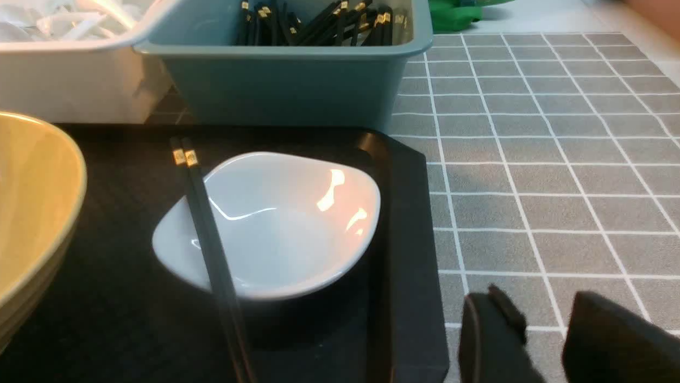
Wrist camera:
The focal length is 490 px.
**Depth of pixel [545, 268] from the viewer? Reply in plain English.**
29.7 cm from the camera.

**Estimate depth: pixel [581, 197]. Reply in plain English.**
It's 34.6 cm away.

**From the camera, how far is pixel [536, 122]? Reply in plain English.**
Close to 42.5 cm.

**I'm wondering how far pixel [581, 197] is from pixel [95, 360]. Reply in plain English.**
I get 32.2 cm.

